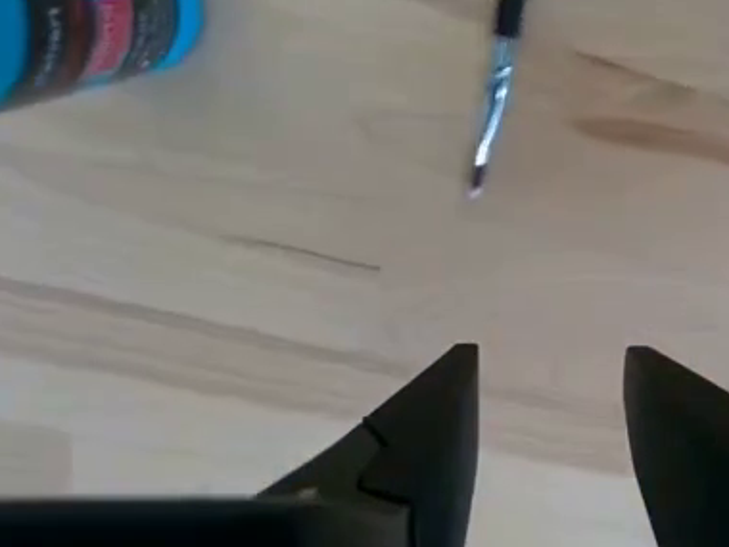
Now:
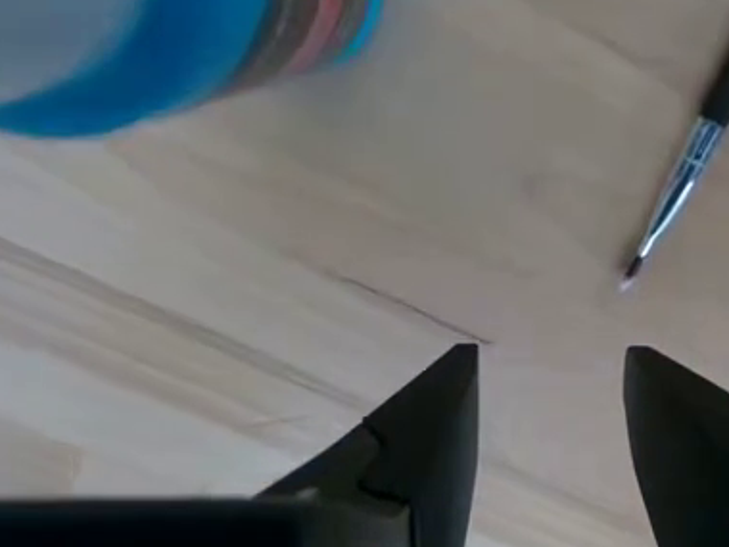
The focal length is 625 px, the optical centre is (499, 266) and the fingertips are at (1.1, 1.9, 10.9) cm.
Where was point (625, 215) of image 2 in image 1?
[458, 134]
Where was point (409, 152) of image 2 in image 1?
[261, 121]
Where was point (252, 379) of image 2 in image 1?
[193, 343]
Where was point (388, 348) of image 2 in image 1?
[301, 291]
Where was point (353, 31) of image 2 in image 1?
[174, 30]
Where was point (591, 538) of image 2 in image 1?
[527, 424]
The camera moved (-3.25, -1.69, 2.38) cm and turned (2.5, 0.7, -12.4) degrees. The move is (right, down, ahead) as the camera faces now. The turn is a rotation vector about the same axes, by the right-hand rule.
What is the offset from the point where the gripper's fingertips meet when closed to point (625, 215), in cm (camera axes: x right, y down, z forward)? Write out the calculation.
Match in image 1: (458, 134)
Lens distortion: small
With the camera's turn undone = (458, 134) rotated by (-2.5, -0.7, 12.4) degrees = (477, 155)
Disparity in x = 477 − 625 = -148 px
Pixels from centre = 477 − 499 = -22 px
Depth = (focal length × move right − pixels from centre × move ahead) ÷ disparity = (625 × (-3.25) − (-22) × 2.38) ÷ (-148) = (-2031.25 − (-52.36)) ÷ (-148) = -1978.89 ÷ (-148) = 13.4 cm
Right of the camera = (x − centre x) × depth ÷ focal length = (625 − 499) × 13.4 ÷ 625 = 2.7 cm
Down from the camera = (y − centre y) × depth ÷ focal length = (215 − 266) × 13.4 ÷ 625 = -1.1 cm
From the fingertips = (right, down, depth) − fingertips = (2.7, -1.1, 13.4) − (1.1, 1.9, 10.9) = (1.6, -3.0, 2.5) cm
Between the fingers? no
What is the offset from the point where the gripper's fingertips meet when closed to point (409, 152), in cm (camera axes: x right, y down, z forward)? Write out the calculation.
Match in image 1: (261, 121)
Lens distortion: small
With the camera's turn undone = (261, 121) rotated by (-2.5, -0.7, 12.4) degrees = (289, 101)
Disparity in x = 289 − 409 = -120 px
Pixels from centre = 289 − 499 = -210 px
Depth = (focal length × move right − pixels from centre × move ahead) ÷ disparity = (625 × (-3.25) − (-210) × 2.38) ÷ (-120) = (-2031.25 − (-499.8)) ÷ (-120) = -1531.45 ÷ (-120) = 12.8 cm
Right of the camera = (x − centre x) × depth ÷ focal length = (409 − 499) × 12.8 ÷ 625 = -1.8 cm
Down from the camera = (y − centre y) × depth ÷ focal length = (152 − 266) × 12.8 ÷ 625 = -2.3 cm
From the fingertips = (right, down, depth) − fingertips = (-1.8, -2.3, 12.8) − (1.1, 1.9, 10.9) = (-2.9, -4.2, 1.9) cm
Between the fingers? no
